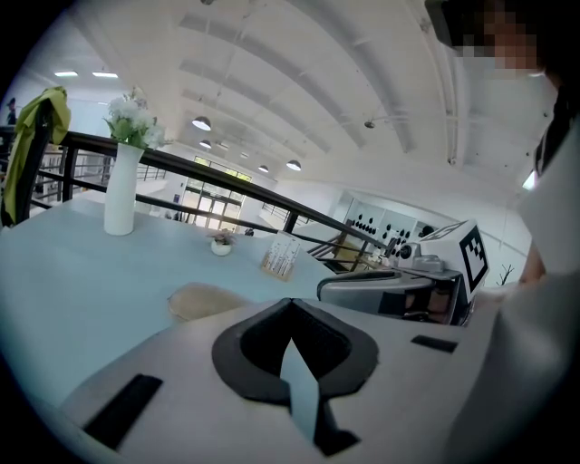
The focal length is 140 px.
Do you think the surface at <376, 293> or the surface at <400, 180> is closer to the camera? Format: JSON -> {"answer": "surface at <376, 293>"}
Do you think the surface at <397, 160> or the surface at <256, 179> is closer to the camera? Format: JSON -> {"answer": "surface at <397, 160>"}
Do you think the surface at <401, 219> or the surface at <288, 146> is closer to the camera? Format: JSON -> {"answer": "surface at <401, 219>"}
